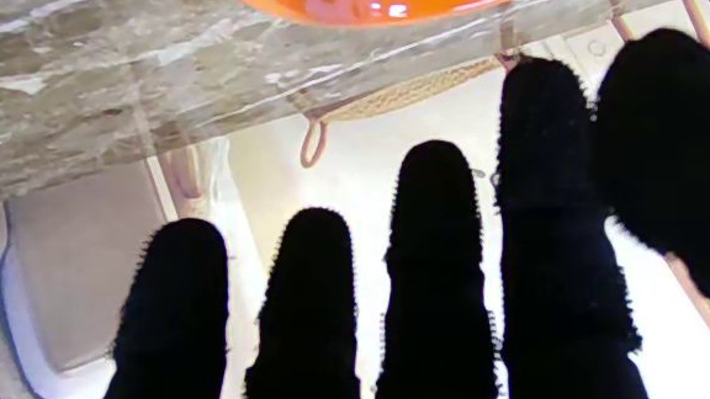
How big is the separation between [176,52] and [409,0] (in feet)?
0.442

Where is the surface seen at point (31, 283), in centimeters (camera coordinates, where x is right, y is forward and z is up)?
(-17.5, 38.0, -4.5)

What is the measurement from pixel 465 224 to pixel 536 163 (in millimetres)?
19

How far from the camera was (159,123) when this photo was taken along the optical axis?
0.359 m

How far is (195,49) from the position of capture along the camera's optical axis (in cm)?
28.4

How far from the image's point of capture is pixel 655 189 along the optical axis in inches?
2.90

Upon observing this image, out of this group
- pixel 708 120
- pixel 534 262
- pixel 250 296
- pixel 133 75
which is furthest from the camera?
pixel 250 296

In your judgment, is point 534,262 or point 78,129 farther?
point 78,129

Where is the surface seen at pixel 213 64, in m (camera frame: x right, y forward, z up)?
(-0.062, 0.305, 0.061)

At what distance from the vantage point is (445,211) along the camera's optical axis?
0.423 ft

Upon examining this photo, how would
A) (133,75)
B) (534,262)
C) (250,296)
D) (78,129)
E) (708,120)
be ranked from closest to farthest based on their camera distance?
(708,120), (534,262), (133,75), (78,129), (250,296)

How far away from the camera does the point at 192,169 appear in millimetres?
413

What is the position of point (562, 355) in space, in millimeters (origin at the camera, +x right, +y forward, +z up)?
(31, 97, -23)

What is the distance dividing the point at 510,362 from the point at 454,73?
0.368m

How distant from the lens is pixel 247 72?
0.330 m

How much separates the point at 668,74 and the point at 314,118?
364 mm

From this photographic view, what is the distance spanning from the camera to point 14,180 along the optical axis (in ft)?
1.212

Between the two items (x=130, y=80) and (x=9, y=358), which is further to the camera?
(x=9, y=358)

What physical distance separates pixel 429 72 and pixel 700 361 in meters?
0.248

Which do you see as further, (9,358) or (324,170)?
(324,170)

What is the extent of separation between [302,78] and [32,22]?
0.528ft

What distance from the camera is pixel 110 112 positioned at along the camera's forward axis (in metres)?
0.321

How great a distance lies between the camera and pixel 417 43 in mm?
365
